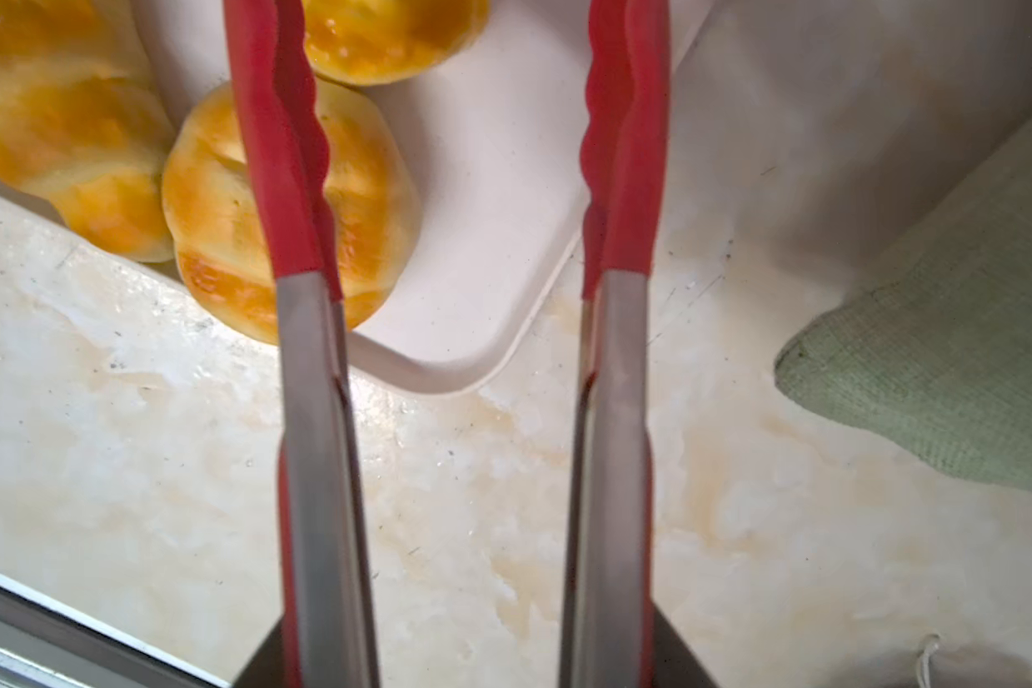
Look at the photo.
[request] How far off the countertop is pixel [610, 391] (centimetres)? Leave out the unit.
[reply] 14.2
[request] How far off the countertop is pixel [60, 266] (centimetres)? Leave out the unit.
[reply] 0.0
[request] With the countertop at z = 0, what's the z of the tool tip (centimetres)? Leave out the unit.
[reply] 13.3
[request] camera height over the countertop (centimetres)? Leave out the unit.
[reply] 20.7
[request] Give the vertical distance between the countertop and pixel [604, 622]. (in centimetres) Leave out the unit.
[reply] 15.5
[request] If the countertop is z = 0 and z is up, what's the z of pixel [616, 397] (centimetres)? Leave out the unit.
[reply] 14.3
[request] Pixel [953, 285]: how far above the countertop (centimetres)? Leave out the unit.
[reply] 6.6
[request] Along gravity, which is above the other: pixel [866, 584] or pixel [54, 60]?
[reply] pixel [54, 60]
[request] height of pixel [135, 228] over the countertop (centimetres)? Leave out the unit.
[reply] 2.9
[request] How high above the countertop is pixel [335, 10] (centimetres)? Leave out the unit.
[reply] 4.3
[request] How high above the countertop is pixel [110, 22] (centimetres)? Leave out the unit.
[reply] 2.8
